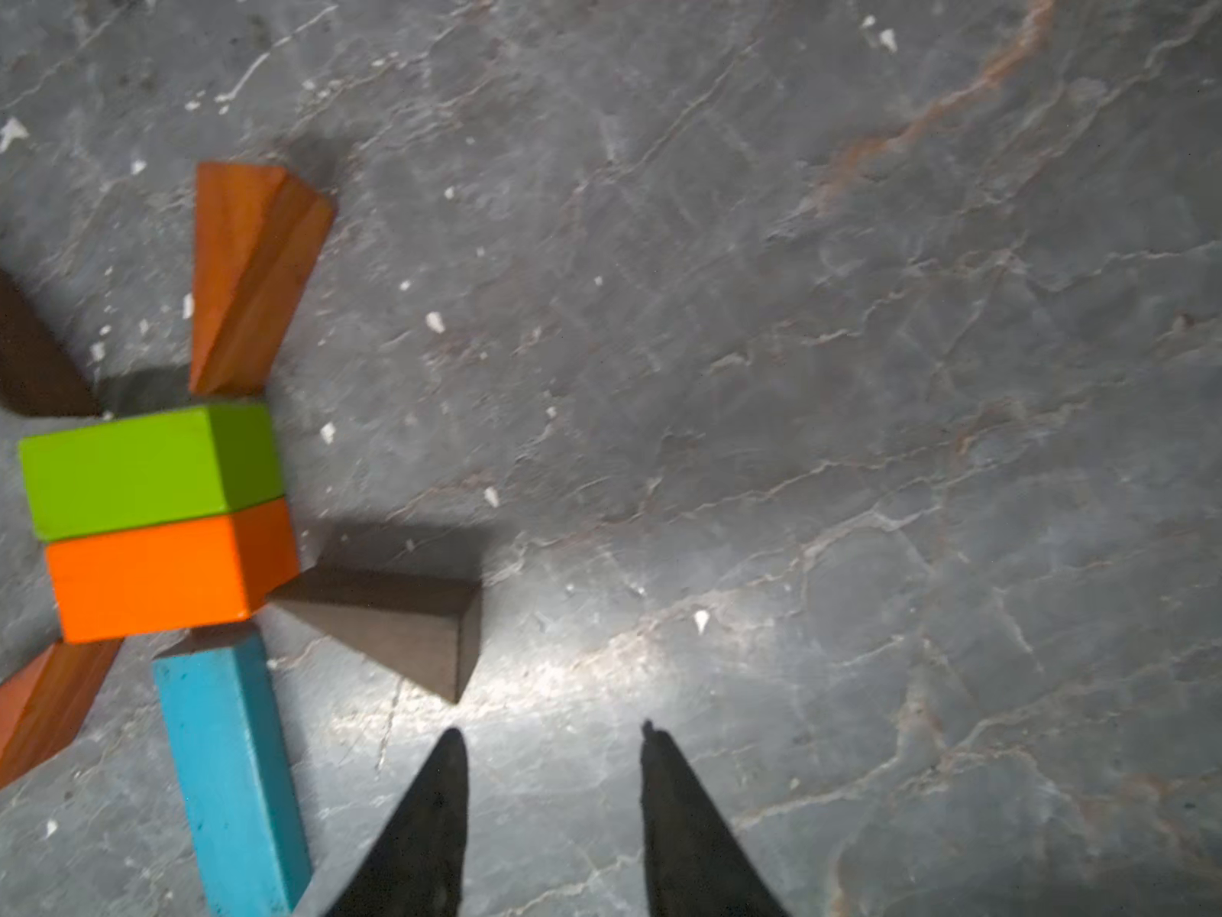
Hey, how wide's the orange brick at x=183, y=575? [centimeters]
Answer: It measures about 3 cm.
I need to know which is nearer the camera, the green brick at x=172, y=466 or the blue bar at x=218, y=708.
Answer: The green brick, by the look of it.
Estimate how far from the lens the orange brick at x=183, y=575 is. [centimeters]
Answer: Its depth is about 15 cm.
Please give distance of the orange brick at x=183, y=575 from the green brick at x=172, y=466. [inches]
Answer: Approximately 1 in.
